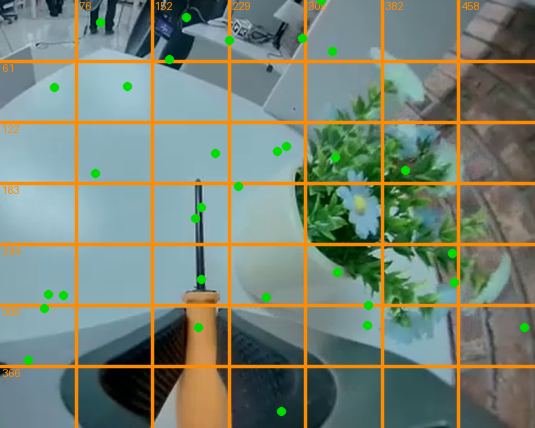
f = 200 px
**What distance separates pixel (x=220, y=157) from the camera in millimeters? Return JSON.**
{"answer_mm": 252}

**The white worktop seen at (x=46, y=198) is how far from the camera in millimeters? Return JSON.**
{"answer_mm": 106}

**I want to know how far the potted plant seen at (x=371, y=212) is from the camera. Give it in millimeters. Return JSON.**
{"answer_mm": 123}

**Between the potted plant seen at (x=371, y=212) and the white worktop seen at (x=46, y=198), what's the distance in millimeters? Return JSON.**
{"answer_mm": 244}

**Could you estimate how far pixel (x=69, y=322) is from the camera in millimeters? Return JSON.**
{"answer_mm": 84}

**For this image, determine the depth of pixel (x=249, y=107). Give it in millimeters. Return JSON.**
{"answer_mm": 384}

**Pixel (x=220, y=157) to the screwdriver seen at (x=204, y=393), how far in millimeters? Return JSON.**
{"answer_mm": 240}

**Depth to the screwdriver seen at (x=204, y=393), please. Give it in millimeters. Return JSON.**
{"answer_mm": 85}

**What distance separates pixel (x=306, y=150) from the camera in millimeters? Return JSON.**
{"answer_mm": 405}

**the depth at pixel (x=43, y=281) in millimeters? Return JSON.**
{"answer_mm": 83}

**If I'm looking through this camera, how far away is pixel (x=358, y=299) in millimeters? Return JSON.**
{"answer_mm": 255}

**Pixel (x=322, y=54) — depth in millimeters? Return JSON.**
{"answer_mm": 322}

